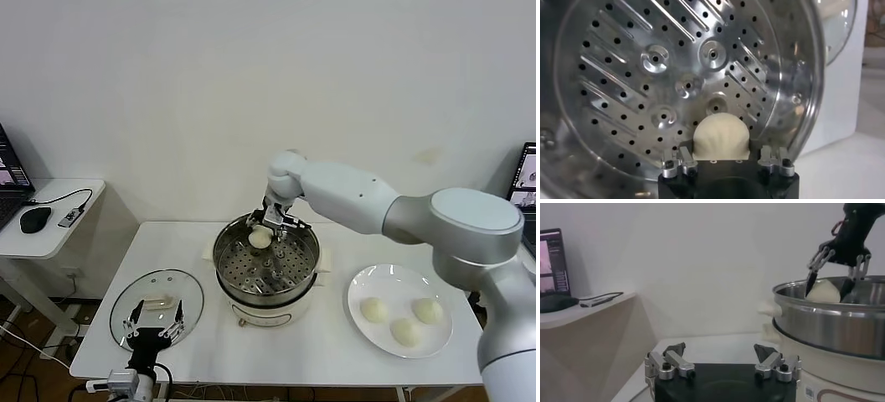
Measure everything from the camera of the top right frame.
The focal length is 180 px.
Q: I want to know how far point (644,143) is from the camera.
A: about 23.4 cm
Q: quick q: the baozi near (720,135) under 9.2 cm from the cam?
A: no
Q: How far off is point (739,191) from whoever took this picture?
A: about 12.4 cm
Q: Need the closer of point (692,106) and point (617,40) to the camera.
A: point (617,40)
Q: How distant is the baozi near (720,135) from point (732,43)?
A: about 12.1 cm
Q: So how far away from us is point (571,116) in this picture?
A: about 19.6 cm
